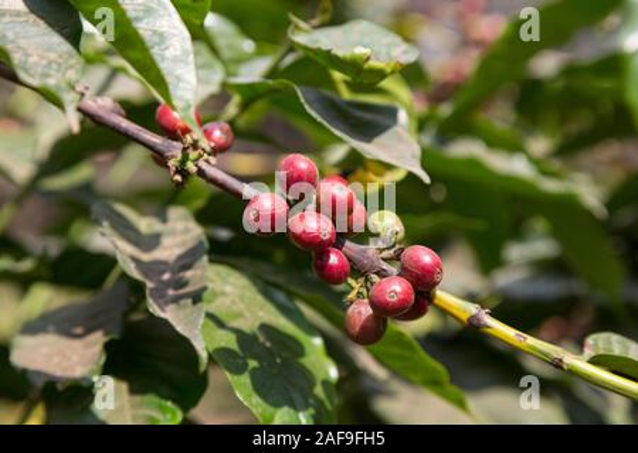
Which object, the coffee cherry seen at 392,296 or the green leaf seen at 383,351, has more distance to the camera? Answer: the green leaf
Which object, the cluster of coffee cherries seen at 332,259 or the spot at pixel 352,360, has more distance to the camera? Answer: the spot at pixel 352,360
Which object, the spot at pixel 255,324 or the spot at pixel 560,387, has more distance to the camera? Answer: the spot at pixel 560,387
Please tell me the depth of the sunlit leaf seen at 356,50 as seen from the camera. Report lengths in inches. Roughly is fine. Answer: about 19 in
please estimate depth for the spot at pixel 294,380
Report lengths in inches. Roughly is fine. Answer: about 19 in
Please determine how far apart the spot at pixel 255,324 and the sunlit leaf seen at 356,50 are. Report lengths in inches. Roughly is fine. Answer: about 4 in
